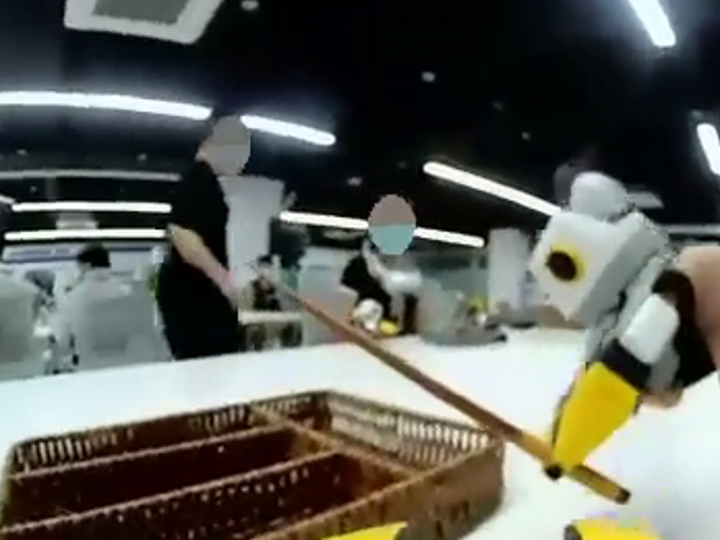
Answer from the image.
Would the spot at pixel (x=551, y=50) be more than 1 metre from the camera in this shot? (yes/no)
yes
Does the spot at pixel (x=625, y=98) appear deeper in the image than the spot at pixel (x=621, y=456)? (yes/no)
yes
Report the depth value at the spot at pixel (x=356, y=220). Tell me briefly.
4.72 metres.
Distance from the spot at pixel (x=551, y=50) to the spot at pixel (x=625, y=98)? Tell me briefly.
Just about 0.83 metres.
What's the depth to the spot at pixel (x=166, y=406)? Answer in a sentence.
Its depth is about 0.58 metres.
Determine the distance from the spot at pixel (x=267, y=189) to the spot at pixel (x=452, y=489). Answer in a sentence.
That's roughly 4.64 metres.
